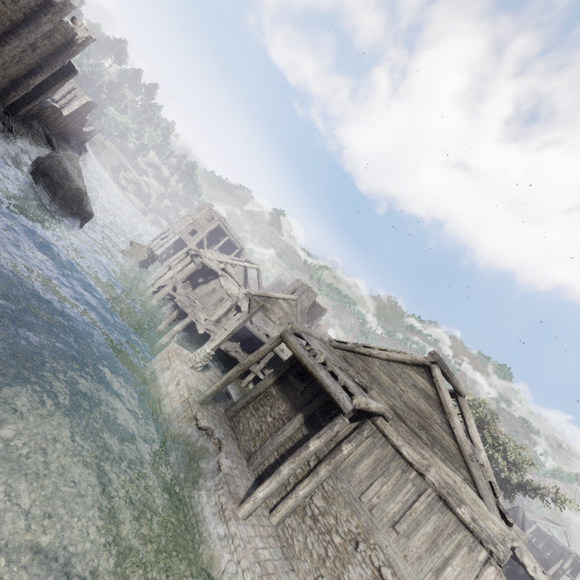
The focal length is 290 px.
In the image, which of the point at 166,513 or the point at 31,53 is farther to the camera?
the point at 31,53

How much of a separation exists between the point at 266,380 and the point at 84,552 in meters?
8.62

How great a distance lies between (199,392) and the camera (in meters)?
13.3

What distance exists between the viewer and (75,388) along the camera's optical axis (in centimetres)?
952

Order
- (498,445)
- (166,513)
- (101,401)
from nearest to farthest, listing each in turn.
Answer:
(166,513) → (101,401) → (498,445)

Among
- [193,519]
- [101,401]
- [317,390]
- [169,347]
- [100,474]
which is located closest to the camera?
[100,474]

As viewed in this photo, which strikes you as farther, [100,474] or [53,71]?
[53,71]

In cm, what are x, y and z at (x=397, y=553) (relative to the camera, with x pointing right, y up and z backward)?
(323, -792, -873)

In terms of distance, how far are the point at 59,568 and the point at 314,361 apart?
831 cm

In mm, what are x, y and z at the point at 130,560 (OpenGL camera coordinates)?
(-3708, -6271, -6723)

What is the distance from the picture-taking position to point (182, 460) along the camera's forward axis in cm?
1072

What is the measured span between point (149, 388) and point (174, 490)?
4.87 meters

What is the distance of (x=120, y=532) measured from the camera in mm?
7074

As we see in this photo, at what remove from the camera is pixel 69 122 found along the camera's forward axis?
38.9m

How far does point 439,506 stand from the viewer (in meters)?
8.98

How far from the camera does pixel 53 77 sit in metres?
26.5

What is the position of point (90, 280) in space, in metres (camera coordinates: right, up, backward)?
(-11.63, 0.55, -16.88)

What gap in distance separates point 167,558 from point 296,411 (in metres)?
6.45

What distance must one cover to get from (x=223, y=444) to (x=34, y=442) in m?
6.24

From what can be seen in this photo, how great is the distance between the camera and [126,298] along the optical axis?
1897cm

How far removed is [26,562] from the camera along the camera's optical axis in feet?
17.3

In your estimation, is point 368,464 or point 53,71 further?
point 53,71

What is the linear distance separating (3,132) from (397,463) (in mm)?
33428
